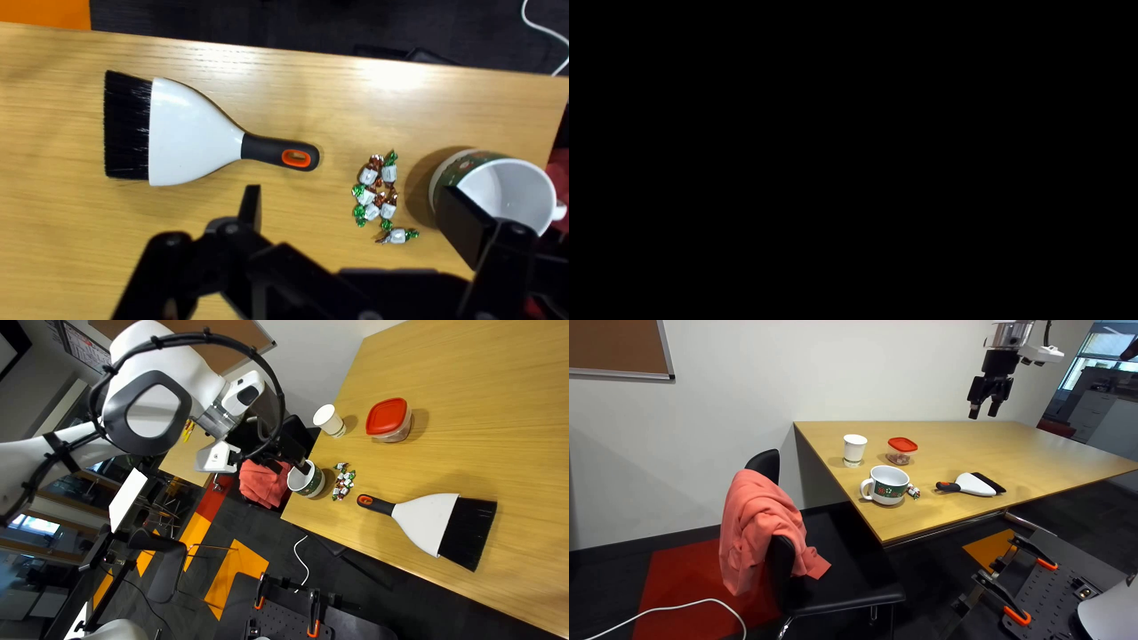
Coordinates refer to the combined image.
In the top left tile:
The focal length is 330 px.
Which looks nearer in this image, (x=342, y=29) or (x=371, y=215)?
(x=371, y=215)

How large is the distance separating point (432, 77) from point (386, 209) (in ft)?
0.600

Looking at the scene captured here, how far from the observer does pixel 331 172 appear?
452mm

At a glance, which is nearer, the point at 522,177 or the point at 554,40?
the point at 522,177

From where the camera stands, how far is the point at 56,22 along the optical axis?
40.20 inches

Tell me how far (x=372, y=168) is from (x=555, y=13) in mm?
1207

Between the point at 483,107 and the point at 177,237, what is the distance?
437 millimetres

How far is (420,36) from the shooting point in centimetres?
116.0

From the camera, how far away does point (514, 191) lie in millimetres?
407

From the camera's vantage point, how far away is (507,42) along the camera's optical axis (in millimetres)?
1158

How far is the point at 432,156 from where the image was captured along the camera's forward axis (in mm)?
441

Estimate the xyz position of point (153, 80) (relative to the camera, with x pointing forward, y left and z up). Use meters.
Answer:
(0.434, 0.178, 0.108)

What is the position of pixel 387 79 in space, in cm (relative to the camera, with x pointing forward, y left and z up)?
(41.9, -12.9, 10.5)

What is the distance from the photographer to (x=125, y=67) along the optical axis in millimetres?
430

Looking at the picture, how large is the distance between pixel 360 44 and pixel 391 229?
2.883 feet

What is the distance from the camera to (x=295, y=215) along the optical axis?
0.471m

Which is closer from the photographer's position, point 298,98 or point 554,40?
point 298,98
